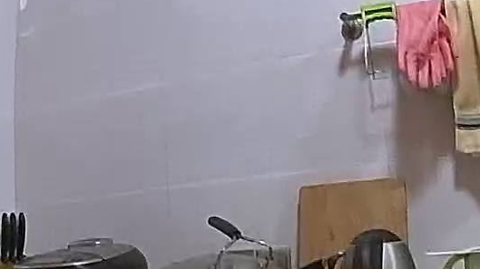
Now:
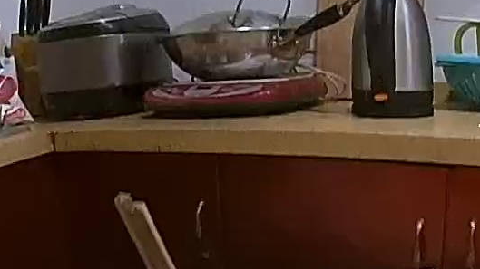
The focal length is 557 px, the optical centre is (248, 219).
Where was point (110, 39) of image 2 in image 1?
out of view
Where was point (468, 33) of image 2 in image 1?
[456, 265]
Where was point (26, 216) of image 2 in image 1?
out of view
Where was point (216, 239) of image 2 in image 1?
out of view
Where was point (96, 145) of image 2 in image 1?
out of view
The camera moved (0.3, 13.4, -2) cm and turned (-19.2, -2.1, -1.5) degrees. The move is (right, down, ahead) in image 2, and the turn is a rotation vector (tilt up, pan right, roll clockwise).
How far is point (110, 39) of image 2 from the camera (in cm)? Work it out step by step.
Same point in image 1: out of view, so can't triangulate
Depth: about 110.6 cm
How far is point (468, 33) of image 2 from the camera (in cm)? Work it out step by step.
Same point in image 1: (456, 265)
Lens distortion: too large to triangulate
Depth: about 101.5 cm
